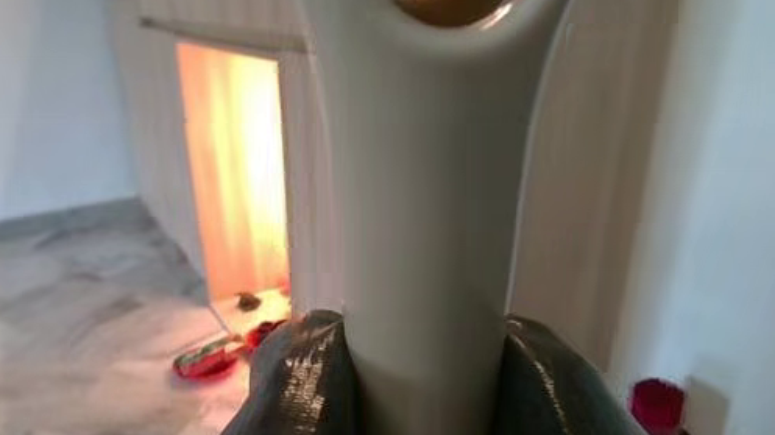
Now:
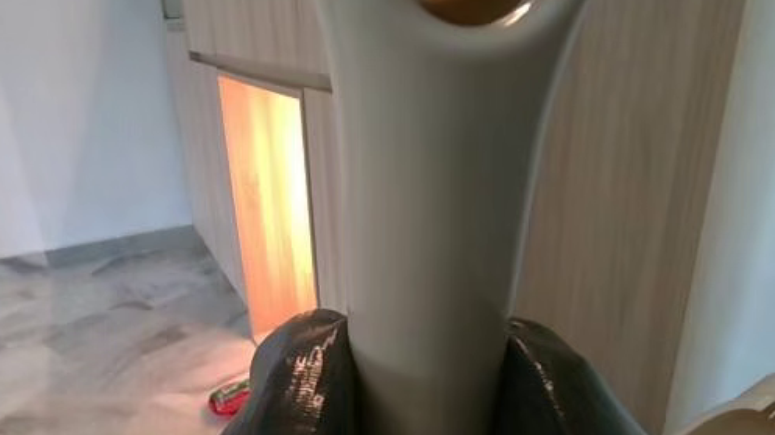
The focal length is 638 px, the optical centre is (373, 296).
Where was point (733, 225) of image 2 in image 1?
[670, 182]
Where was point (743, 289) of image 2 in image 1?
[678, 239]
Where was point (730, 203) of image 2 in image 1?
[668, 163]
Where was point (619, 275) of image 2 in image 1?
[573, 227]
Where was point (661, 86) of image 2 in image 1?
[611, 54]
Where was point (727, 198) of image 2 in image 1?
[665, 158]
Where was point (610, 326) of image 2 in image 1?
[564, 274]
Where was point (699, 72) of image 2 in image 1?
[643, 43]
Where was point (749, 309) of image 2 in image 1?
[684, 257]
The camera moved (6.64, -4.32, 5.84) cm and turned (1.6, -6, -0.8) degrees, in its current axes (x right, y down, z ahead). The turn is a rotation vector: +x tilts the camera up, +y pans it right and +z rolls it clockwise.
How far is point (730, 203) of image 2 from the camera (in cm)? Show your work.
In image 1: (668, 163)
Lens distortion: small
Corrected for the turn = (668, 163) rotated by (-1.6, 6, 0.8) degrees = (753, 179)
Parallax in y = 179 - 203 = -24 px
Pixels from centre = 179 - 296 = -117 px
Depth = (focal length * move down - pixels from centre * move ahead) / parallax = (638 * (-4.32) - (-117) * 5.84) / (-24) = (-2756.16 - (-683.28)) / (-24) = -2072.88 / (-24) = 86.4 cm
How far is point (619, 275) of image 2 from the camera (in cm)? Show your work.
In image 1: (573, 227)
Lens distortion: small
Corrected for the turn = (573, 227) rotated by (-1.6, 6, 0.8) degrees = (649, 246)
Parallax in x = 649 - 619 = 30 px
Pixels from centre = 649 - 373 = 276 px
Depth = (focal length * move right - pixels from centre * move ahead) / parallax = (638 * 6.64 - 276 * 5.84) / 30 = (4236.32 - 1611.84) / 30 = 2624.48 / 30 = 87.5 cm
